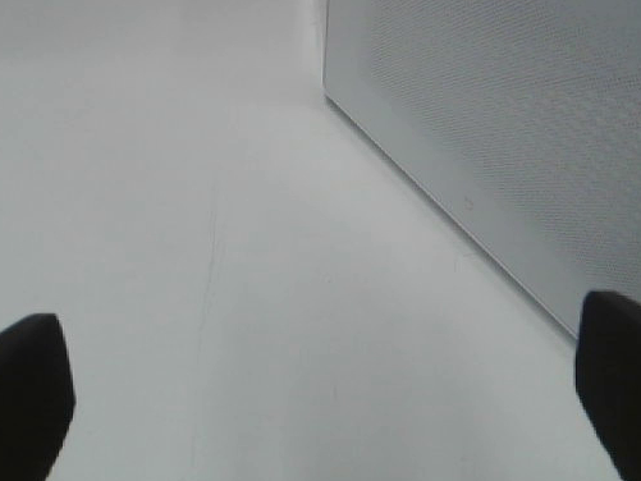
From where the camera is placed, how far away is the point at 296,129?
1.714ft

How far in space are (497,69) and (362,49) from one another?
0.14 meters

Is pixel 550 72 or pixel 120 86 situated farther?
pixel 120 86

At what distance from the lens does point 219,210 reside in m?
0.47

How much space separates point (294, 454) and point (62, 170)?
0.930 feet

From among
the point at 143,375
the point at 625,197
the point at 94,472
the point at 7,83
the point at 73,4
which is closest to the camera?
the point at 625,197

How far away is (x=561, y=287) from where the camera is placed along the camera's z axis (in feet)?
1.30

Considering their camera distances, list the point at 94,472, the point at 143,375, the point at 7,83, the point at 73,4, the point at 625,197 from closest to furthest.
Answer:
1. the point at 625,197
2. the point at 94,472
3. the point at 143,375
4. the point at 7,83
5. the point at 73,4

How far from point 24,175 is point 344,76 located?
10.26 inches

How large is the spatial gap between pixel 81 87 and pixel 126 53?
0.06 metres

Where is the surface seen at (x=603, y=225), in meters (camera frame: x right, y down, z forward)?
(0.153, -0.008, 0.342)

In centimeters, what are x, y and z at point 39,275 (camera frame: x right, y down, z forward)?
(-18.7, 2.3, 42.9)

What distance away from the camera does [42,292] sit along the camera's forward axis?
422mm

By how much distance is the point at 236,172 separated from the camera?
0.49 meters

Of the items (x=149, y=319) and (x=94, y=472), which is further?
(x=149, y=319)

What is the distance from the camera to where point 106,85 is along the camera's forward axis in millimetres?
554

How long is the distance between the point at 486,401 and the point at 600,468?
2.66 inches

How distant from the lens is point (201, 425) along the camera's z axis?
0.37 m

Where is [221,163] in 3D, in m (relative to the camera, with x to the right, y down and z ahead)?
(-0.078, -0.061, 0.497)

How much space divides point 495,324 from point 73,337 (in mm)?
266

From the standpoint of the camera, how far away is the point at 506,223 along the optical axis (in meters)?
0.41

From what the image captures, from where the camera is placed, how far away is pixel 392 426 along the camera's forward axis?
14.58 inches

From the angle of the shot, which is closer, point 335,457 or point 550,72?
point 550,72
